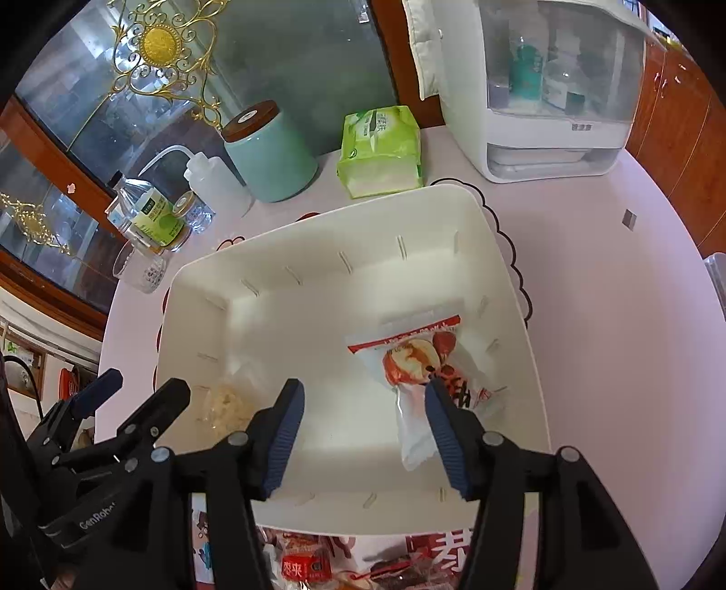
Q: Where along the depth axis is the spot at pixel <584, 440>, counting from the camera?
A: The camera is 171 mm from the spot at pixel <584, 440>.
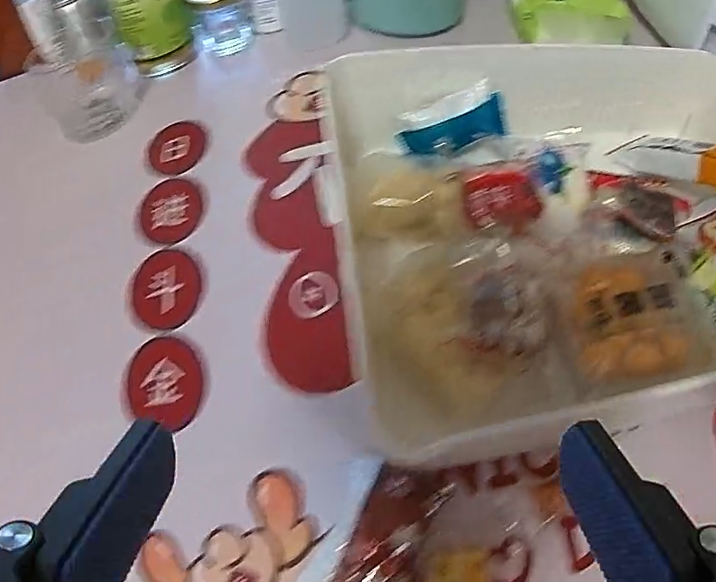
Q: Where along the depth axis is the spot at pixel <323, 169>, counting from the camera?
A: The camera is 381 mm from the spot at pixel <323, 169>.
